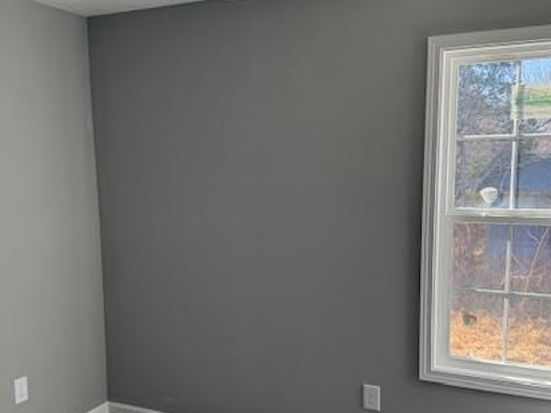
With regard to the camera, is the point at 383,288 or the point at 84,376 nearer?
the point at 383,288

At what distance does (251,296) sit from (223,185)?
596mm

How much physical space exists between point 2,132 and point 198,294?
127 centimetres

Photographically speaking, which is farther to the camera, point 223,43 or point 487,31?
point 223,43

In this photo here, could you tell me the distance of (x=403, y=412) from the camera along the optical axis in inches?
109

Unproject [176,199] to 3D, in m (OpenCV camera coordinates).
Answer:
(-0.54, -0.03, 3.25)

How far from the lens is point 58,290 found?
3210 mm

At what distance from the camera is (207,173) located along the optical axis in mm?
3162

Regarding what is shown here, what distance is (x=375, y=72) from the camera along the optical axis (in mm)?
2737

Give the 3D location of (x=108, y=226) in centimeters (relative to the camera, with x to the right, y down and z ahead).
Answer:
(-97, 12, 347)

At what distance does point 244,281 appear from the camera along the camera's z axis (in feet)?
10.2

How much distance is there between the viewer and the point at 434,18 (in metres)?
2.62

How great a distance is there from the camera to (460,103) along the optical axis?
8.66ft

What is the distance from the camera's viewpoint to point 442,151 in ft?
8.65

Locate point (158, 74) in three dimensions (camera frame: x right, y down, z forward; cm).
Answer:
(-63, -70, 325)

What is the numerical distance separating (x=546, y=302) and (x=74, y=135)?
253 cm

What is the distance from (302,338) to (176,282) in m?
0.79

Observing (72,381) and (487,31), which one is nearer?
(487,31)

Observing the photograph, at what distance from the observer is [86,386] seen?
11.2 feet

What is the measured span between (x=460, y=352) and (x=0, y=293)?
2212 millimetres

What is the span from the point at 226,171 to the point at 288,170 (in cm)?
36
